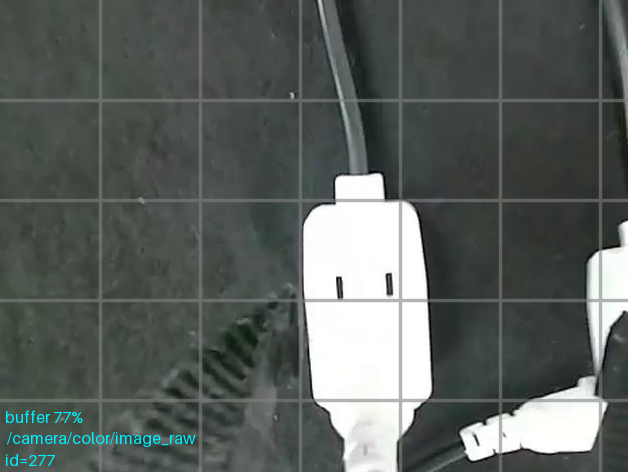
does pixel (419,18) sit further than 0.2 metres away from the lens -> no
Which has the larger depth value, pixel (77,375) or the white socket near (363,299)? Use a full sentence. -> Of pixel (77,375) and the white socket near (363,299), the more remote from the camera is pixel (77,375).
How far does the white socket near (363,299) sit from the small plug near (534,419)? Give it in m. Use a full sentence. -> The real-world distance between the small plug near (534,419) and the white socket near (363,299) is approximately 0.058 metres.
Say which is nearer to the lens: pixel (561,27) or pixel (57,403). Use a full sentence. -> Of pixel (561,27) and pixel (57,403), the shallower in depth is pixel (561,27).
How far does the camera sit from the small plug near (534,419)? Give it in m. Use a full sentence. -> The small plug near (534,419) sits 0.154 metres from the camera.
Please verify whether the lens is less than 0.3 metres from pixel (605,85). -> yes
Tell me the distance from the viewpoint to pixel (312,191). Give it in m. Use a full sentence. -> Pixel (312,191) lies at roughly 0.162 metres from the camera.
